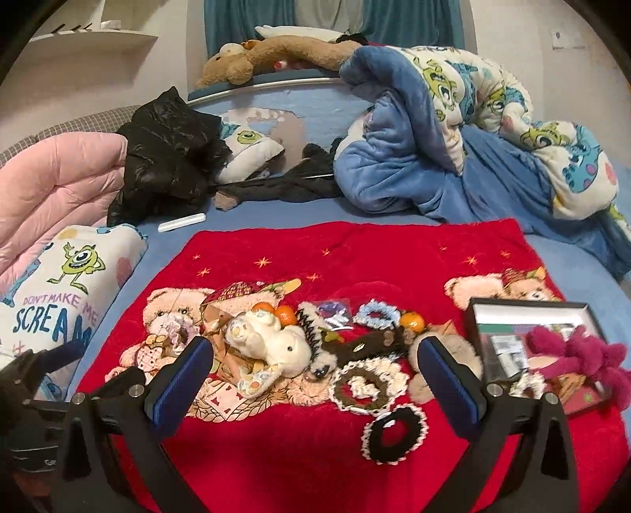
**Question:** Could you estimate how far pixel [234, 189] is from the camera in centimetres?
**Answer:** 80.7 cm

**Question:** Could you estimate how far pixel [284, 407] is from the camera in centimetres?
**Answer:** 24.1 cm

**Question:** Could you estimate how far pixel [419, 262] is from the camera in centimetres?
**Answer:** 45.2 cm

